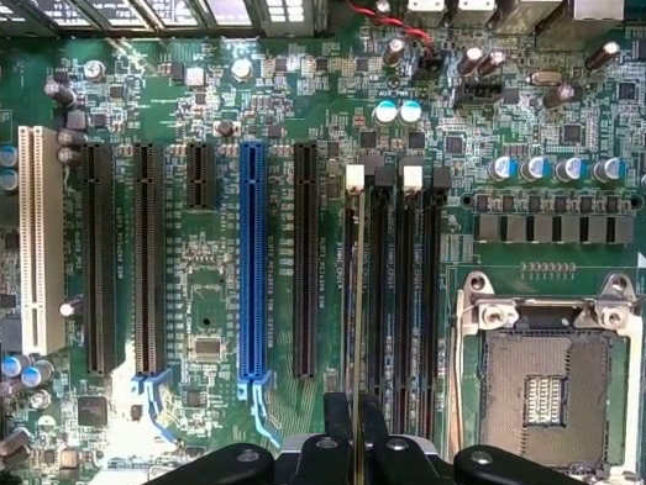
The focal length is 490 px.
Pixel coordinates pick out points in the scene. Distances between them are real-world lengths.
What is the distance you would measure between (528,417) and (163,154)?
0.584 ft

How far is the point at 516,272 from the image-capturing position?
0.629 ft

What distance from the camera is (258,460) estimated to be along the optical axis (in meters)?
0.096

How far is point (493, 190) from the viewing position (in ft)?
0.629

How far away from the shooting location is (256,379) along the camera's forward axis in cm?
18.3

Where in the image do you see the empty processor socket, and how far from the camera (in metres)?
(546, 391), 0.191 metres

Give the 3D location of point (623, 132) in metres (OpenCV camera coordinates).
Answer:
(0.117, -0.043, 0.191)

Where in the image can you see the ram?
[358,327]

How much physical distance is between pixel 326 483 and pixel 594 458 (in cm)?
15.5

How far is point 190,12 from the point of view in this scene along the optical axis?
17.4 centimetres

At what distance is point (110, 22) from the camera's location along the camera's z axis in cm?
18.2

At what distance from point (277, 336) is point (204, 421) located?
0.046 meters

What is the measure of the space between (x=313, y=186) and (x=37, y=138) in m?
0.103

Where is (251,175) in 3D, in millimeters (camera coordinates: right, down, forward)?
(-27, -25, 183)

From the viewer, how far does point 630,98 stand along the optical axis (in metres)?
0.191

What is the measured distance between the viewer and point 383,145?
0.192m
